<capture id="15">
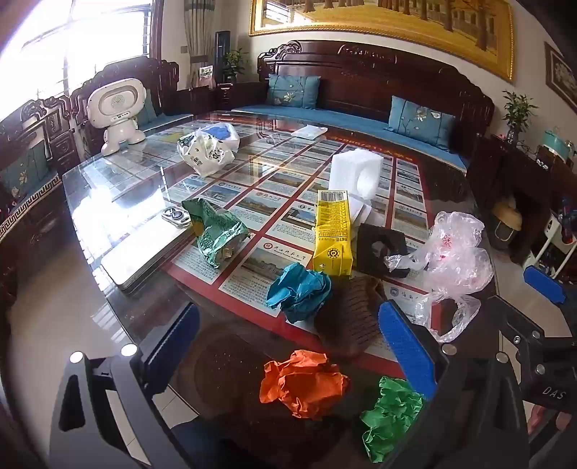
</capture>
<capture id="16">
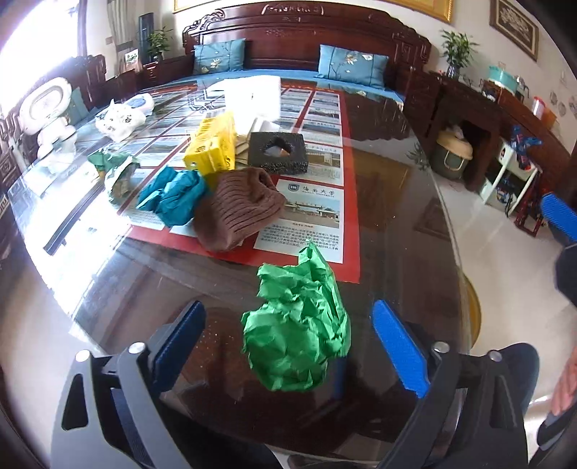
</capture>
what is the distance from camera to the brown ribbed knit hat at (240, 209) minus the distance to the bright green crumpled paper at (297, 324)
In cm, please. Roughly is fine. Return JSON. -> {"value_cm": 6}
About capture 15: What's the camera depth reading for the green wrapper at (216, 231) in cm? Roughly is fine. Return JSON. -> {"value_cm": 25}
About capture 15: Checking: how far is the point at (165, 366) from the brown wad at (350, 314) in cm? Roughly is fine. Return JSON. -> {"value_cm": 16}
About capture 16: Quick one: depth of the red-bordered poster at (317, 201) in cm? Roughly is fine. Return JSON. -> {"value_cm": 22}
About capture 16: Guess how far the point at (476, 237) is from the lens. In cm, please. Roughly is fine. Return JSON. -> {"value_cm": 93}
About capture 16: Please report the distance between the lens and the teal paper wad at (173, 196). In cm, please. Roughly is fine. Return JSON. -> {"value_cm": 16}
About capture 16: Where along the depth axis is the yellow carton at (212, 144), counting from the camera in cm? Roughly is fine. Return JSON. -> {"value_cm": 18}
